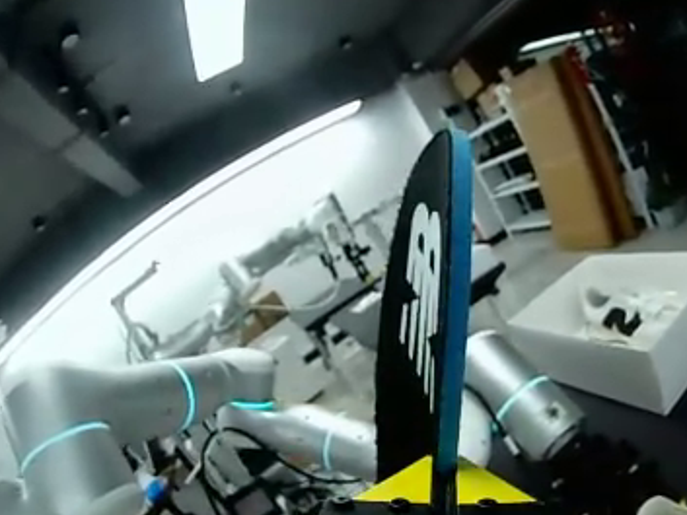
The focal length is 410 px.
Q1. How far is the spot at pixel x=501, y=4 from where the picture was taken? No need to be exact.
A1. 11 ft

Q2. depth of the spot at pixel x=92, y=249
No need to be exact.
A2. 14 ft

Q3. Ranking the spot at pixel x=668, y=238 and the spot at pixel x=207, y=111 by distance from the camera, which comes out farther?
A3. the spot at pixel x=207, y=111

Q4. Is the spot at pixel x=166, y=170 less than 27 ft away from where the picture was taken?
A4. yes

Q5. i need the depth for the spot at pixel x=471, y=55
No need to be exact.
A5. 14 ft

